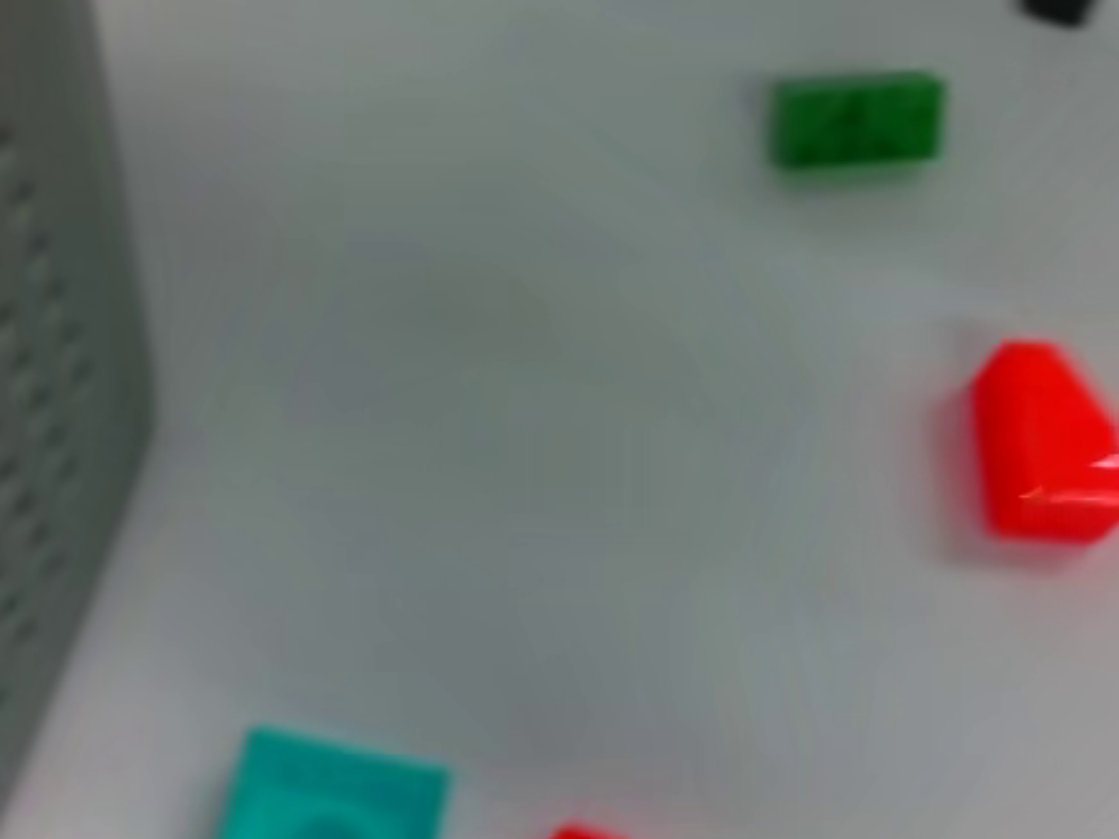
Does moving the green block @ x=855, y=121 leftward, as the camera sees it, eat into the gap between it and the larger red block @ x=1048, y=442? no
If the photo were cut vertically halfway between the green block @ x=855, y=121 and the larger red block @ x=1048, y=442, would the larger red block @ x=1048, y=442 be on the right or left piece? right
